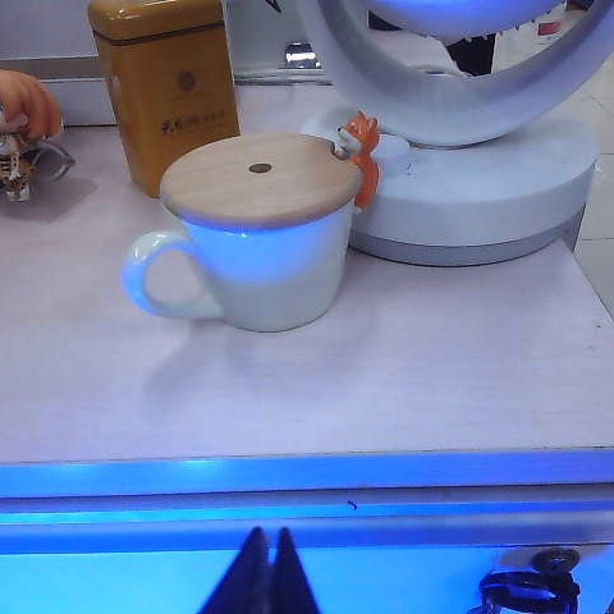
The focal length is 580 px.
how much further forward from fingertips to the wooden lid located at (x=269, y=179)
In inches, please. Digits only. 8.6
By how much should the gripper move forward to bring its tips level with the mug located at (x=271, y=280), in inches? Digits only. 7.6
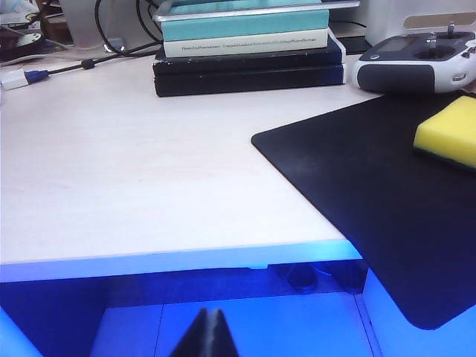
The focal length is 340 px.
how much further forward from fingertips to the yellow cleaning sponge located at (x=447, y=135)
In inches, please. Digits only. 9.3
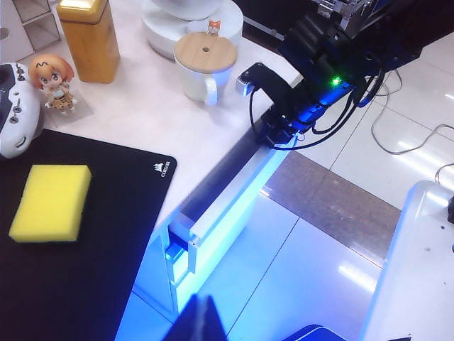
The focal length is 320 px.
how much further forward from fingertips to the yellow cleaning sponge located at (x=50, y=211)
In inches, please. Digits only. 9.9
